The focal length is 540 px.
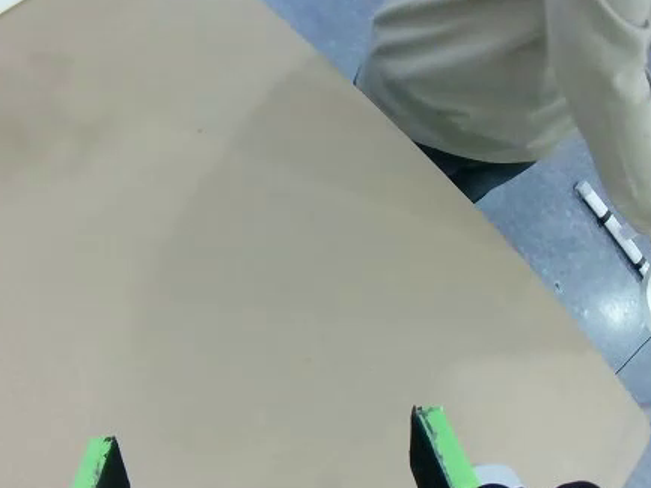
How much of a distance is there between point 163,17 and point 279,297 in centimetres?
36.0

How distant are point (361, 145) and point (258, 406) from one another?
29.4 cm

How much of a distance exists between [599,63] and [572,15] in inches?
1.83

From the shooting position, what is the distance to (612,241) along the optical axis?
177.7cm

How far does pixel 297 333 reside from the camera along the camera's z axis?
0.50 metres

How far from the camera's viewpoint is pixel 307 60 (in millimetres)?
612

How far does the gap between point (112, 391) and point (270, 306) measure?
0.535 feet

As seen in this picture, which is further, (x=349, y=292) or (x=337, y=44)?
(x=337, y=44)

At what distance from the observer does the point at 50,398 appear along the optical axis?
0.42 m

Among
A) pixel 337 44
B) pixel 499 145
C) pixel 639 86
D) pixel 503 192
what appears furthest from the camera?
pixel 337 44

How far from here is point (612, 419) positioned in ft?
1.81

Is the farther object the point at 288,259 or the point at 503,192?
the point at 503,192

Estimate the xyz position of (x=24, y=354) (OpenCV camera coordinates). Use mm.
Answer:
(-266, 99, 428)

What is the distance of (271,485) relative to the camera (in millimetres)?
445

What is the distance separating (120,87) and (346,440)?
0.43 meters

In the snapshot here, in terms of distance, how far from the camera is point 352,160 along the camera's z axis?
57.7cm

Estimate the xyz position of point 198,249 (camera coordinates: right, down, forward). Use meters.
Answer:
(-0.119, 0.005, 0.502)

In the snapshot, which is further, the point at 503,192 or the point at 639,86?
the point at 503,192

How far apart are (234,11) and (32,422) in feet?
1.67

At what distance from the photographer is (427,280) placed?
550 millimetres

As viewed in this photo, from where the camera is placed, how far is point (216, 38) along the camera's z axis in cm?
59.3

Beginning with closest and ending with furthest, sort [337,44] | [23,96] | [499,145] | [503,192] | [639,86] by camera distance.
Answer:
1. [639,86]
2. [23,96]
3. [499,145]
4. [503,192]
5. [337,44]

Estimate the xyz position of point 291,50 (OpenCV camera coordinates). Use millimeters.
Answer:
(-37, -227, 612)
